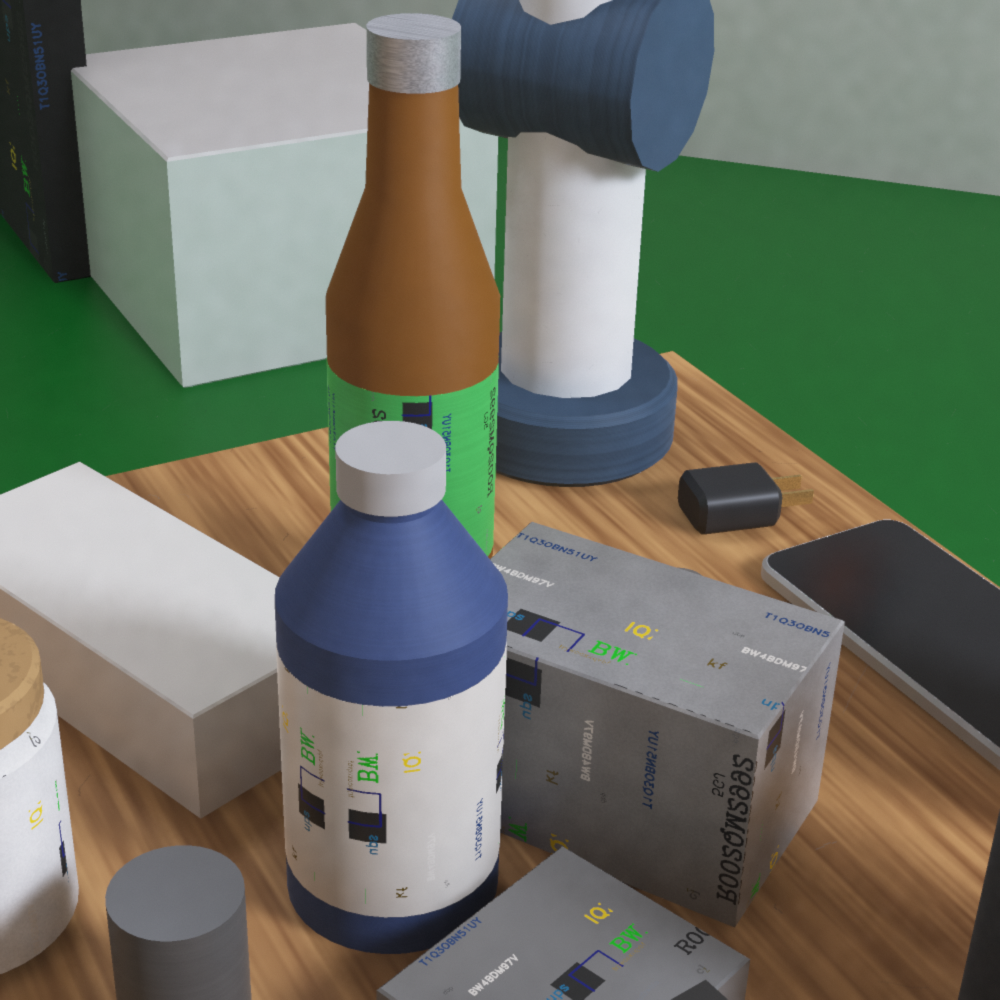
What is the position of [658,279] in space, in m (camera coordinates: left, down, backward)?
(-0.260, -0.361, -2.906)

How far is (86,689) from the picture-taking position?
1.975 feet

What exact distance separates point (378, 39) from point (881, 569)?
300mm

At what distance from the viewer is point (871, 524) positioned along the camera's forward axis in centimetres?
73.8

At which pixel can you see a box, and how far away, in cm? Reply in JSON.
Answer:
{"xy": [659, 719], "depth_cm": 52.2}

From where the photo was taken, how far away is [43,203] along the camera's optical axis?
2.763 meters

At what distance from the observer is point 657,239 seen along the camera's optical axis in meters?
3.054

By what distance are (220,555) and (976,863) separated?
0.922ft

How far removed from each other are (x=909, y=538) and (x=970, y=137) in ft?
8.856

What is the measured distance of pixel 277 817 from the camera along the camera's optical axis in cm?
58.2

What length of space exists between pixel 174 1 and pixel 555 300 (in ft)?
10.026

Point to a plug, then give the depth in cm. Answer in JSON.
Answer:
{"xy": [737, 497], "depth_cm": 73.5}

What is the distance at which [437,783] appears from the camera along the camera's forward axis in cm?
50.2

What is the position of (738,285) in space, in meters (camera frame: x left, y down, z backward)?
(-0.389, -0.350, -2.893)

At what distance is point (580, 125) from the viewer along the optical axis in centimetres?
69.8

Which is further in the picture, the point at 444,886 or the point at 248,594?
the point at 248,594

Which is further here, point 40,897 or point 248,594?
point 248,594

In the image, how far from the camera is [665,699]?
0.520 meters

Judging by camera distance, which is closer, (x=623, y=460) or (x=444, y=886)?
(x=444, y=886)
